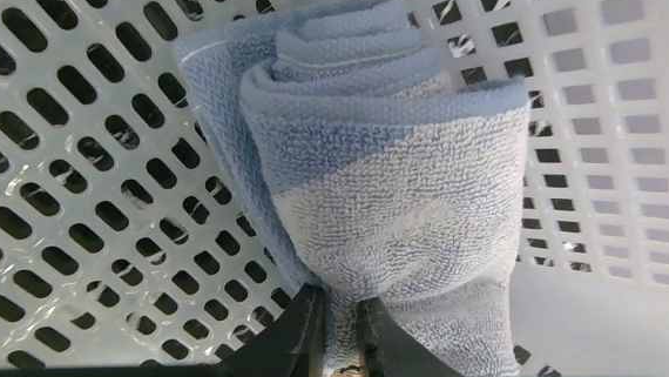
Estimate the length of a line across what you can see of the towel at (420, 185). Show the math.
True size: about 8.1 cm
Endpoints: (257, 229), (523, 159)
Apparent size = sqrt((523 - 257)^2 + (229 - 159)^2) = 275 px
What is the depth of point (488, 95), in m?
0.114
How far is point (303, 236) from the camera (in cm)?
12.7
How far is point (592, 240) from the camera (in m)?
0.161
